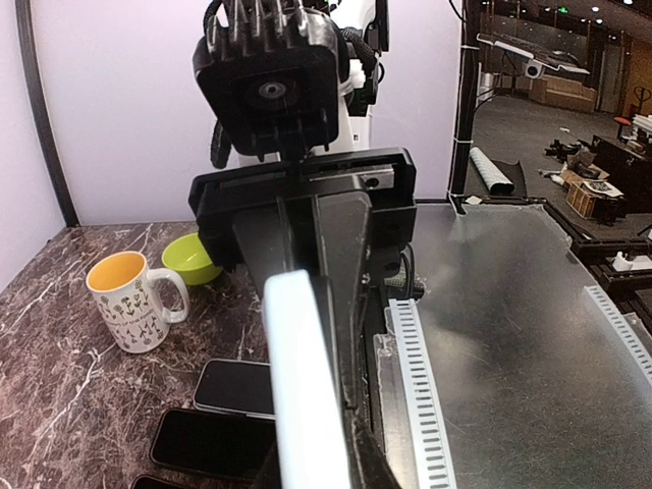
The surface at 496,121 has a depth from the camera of 438 centimeters.
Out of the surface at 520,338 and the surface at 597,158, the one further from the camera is the surface at 597,158.
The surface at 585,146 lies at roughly 296 centimeters from the camera.
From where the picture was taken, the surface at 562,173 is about 277 centimeters away.
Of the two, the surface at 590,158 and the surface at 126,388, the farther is the surface at 590,158.
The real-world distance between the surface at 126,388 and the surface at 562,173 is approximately 365 centimeters.
